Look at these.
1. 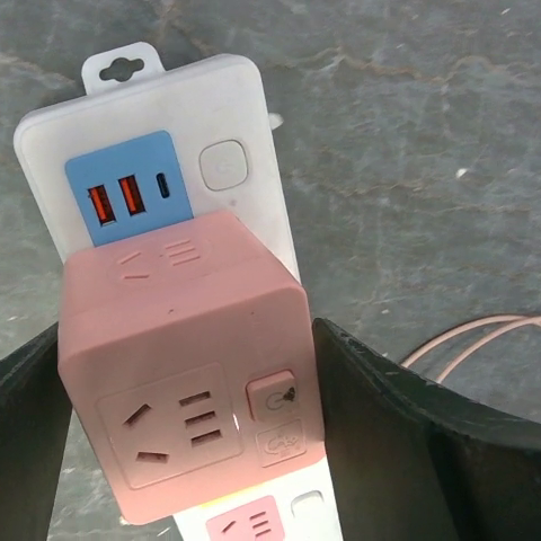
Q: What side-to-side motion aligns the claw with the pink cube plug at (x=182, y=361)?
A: 0.1 in left
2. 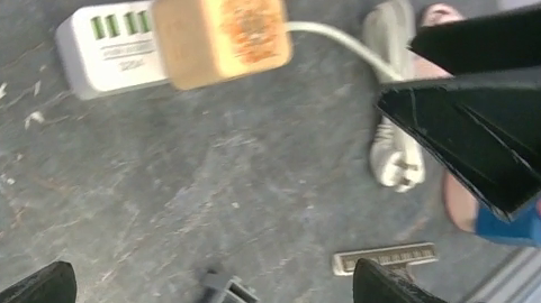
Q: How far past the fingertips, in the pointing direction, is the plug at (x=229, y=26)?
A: ~6.4 in
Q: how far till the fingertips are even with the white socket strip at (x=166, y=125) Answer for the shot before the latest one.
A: ~1.9 in
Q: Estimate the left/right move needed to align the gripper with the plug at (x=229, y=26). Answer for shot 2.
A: 0.4 in right
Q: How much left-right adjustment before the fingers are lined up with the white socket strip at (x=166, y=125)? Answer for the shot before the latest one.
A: 0.3 in left
